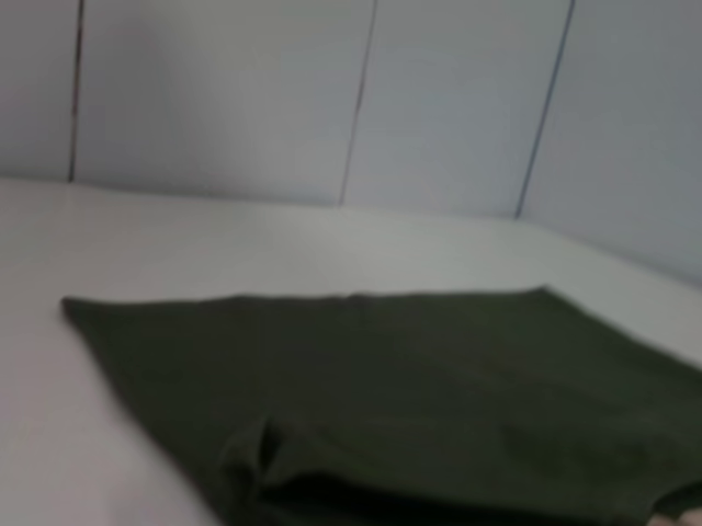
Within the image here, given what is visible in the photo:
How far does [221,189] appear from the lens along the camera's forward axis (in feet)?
3.15

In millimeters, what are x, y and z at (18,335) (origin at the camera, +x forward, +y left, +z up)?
(446, 215, -45)

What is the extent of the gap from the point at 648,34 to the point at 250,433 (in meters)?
0.97

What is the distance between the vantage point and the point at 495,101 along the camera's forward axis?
45.27 inches

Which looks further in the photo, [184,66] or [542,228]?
[542,228]

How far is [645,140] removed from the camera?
41.49 inches

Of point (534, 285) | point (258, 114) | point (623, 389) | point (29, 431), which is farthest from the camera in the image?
point (258, 114)

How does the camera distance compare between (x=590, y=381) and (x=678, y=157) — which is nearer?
(x=590, y=381)

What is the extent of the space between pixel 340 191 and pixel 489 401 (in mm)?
628

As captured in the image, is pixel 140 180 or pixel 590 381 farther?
pixel 140 180

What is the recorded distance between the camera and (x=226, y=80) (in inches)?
36.22

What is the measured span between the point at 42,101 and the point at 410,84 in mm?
534

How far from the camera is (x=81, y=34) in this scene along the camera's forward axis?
82.5 cm

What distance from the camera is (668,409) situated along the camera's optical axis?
0.50 metres

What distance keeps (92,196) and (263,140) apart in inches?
10.20

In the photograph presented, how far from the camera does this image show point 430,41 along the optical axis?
1.05 m

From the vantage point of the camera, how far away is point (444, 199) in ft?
3.82

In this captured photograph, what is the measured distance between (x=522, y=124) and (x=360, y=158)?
1.099ft

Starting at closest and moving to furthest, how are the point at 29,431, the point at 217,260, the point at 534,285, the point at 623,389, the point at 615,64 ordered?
the point at 29,431, the point at 623,389, the point at 217,260, the point at 534,285, the point at 615,64

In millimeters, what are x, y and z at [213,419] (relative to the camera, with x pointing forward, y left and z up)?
(383, 74, -87)

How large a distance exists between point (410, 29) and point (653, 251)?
0.51 metres

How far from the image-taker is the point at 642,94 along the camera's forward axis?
1.06m

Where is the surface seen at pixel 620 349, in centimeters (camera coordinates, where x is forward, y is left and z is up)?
(63.4, -26.0, -7.7)
